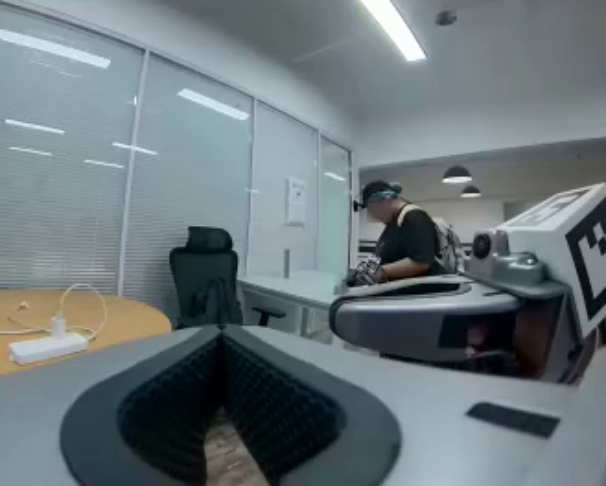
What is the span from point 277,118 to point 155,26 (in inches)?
55.69

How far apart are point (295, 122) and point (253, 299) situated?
1.852 m

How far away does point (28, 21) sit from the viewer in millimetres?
729

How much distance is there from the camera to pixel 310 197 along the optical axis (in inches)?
120.03

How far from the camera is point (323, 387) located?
0.074 meters

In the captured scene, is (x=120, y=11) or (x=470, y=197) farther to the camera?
(x=470, y=197)

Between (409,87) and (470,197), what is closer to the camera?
(409,87)

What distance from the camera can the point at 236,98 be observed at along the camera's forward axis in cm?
209.6

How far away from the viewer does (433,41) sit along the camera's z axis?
2632mm

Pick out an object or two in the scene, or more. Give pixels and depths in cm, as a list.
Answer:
- charger (61, 328): 60.7 cm

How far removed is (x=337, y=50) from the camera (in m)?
2.908

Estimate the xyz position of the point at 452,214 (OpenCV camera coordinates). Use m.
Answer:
(2.366, -0.384, 4.384)

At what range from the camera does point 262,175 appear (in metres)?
2.402

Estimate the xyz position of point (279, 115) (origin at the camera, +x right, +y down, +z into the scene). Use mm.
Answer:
(-194, -1258, 2562)

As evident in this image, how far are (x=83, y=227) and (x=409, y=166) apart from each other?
384.0cm

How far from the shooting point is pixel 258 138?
2.341 metres

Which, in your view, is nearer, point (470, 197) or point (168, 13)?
point (168, 13)

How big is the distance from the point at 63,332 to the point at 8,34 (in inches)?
64.97
